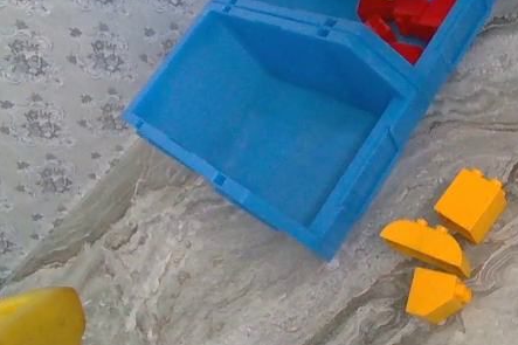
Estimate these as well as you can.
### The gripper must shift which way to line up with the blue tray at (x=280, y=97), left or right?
left

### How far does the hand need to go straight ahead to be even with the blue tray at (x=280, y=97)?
417 millimeters

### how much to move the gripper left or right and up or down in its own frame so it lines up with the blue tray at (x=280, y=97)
32 millimeters left; 109 millimeters down

